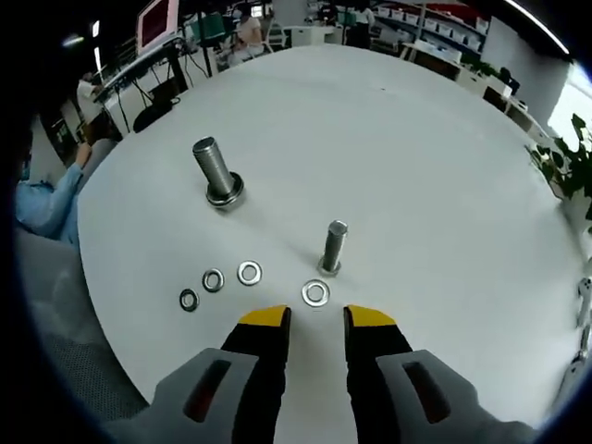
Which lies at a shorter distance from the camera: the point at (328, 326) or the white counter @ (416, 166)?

The point at (328, 326).

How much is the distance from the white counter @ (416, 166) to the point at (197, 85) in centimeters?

58 cm.

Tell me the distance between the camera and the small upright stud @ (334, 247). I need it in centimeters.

10 cm.

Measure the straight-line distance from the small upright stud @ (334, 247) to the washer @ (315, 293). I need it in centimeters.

5 cm.

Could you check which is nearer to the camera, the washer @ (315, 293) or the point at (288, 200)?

The washer @ (315, 293).

